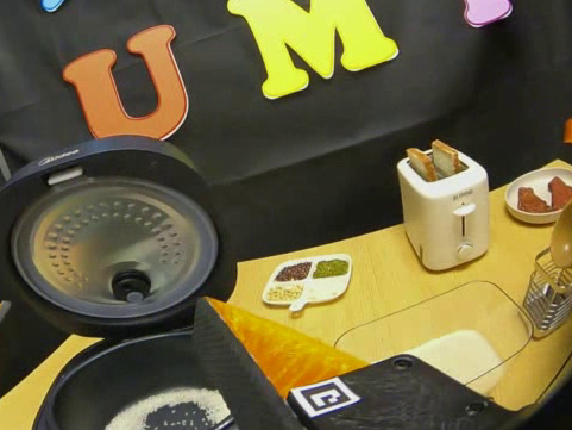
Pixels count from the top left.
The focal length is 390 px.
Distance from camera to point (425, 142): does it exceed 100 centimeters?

Nope

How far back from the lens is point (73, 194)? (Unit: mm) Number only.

268

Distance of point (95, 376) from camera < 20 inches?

Yep

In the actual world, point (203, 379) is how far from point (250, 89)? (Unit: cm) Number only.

64.9

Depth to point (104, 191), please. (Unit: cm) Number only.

27.5

